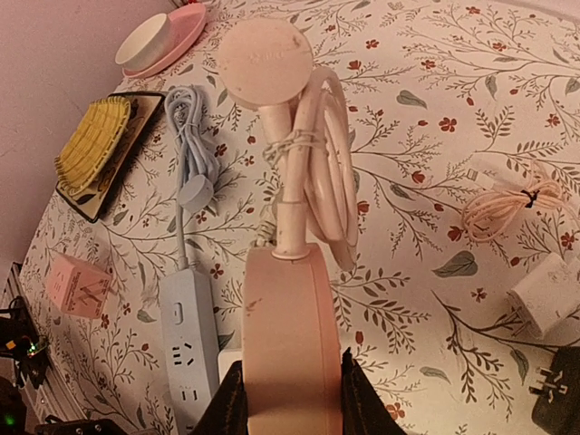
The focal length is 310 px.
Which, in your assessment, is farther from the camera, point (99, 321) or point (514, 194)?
point (99, 321)

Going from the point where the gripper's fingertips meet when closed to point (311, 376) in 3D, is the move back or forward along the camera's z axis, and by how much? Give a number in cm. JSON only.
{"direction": "back", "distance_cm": 1.7}

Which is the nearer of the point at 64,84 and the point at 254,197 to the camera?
the point at 254,197

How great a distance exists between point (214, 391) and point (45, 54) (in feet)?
2.171

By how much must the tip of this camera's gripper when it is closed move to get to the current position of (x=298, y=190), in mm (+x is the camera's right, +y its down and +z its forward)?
(1, -60, 9)

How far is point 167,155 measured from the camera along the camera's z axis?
1.210 ft

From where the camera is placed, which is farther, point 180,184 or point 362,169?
point 180,184

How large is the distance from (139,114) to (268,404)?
1.522ft

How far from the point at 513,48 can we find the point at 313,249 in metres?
0.328

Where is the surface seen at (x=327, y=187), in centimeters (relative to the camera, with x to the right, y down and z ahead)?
(1.3, -1.0, 10.9)

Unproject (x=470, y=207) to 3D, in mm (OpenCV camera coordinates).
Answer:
(138, -6, 211)

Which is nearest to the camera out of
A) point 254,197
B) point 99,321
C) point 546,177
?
point 546,177

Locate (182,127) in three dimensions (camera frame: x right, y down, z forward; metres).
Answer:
(-0.126, -0.102, 0.335)

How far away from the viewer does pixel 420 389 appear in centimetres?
17.9

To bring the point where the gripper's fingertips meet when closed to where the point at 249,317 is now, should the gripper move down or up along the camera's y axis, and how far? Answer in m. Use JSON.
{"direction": "up", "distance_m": 0.023}

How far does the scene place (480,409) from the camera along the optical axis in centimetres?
15.6

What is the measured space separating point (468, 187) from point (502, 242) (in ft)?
0.169

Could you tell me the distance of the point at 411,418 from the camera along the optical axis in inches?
6.80

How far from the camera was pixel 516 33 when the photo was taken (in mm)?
243

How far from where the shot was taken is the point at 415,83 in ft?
0.883

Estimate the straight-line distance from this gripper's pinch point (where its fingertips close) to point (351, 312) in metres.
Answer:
0.134

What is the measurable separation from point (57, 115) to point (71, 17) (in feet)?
0.688

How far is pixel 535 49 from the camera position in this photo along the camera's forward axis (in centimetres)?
22.8

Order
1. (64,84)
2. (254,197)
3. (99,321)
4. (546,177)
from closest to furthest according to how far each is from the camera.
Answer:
1. (546,177)
2. (254,197)
3. (99,321)
4. (64,84)

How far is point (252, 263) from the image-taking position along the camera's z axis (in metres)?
0.101

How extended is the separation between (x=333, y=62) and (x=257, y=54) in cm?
26.6

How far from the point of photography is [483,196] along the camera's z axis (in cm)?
20.9
